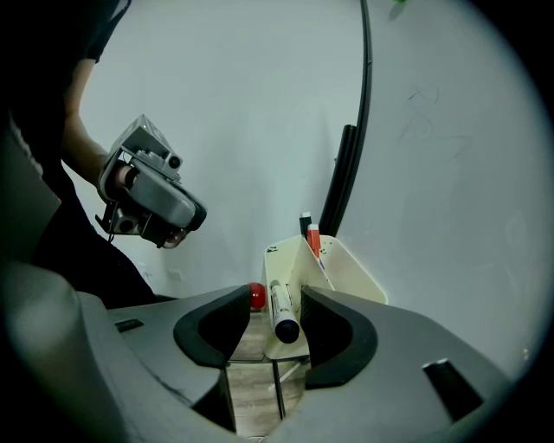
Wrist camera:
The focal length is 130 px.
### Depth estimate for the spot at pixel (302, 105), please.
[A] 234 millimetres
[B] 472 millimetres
[B]

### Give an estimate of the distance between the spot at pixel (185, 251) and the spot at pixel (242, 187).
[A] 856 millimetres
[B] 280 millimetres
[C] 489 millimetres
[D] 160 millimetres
[C]

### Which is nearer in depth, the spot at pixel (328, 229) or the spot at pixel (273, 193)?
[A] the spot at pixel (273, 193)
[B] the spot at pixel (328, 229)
[B]

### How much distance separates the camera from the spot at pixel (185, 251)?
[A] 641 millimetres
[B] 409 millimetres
[A]

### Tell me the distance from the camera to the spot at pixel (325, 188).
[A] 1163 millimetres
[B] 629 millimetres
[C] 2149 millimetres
[B]

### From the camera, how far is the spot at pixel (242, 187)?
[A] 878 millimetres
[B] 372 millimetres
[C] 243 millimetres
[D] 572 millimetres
[D]

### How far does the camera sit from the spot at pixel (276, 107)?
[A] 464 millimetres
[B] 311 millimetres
[A]

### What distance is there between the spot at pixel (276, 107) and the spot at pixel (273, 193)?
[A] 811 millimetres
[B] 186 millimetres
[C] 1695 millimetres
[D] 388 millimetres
[D]

